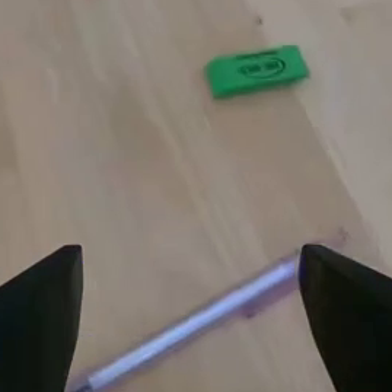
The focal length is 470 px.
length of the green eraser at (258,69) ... 0.050 meters.
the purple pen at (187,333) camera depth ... 0.185 meters.
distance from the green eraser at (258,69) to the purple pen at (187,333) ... 0.132 meters.
